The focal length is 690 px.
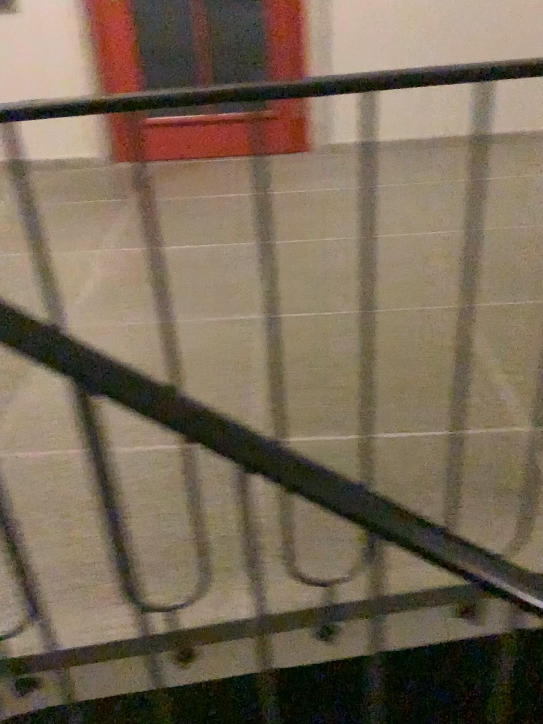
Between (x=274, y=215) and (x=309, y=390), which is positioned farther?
(x=274, y=215)

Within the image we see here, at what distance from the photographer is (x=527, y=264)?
258 cm

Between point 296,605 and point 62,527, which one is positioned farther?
point 62,527

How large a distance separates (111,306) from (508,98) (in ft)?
9.94

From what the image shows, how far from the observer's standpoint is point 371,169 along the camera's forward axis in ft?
11.4

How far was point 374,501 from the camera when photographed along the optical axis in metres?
0.71

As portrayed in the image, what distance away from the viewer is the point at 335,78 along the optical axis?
1028 millimetres

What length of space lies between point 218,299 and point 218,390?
24.0 inches

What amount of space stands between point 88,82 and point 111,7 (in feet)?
1.38

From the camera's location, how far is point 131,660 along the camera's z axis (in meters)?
1.30

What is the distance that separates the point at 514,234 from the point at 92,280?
1.72m

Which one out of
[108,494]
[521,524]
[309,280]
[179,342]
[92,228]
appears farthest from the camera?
[92,228]

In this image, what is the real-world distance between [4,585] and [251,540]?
19.4 inches

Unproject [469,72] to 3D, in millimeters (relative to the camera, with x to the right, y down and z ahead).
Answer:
(279, -409, 964)

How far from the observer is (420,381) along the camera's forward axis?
1.92 m

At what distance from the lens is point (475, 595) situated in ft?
3.99

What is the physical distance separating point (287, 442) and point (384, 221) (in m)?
1.64

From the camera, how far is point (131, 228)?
124 inches

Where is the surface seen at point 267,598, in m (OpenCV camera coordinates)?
(-0.01, 0.45, 1.32)

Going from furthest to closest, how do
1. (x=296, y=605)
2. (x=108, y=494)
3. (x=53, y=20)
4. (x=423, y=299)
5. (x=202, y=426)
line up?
(x=53, y=20) > (x=423, y=299) > (x=108, y=494) > (x=296, y=605) > (x=202, y=426)

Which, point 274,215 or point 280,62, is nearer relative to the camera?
point 274,215

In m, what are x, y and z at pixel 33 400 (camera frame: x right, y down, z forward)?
(-0.65, 0.10, 1.89)

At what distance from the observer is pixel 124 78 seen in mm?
3891
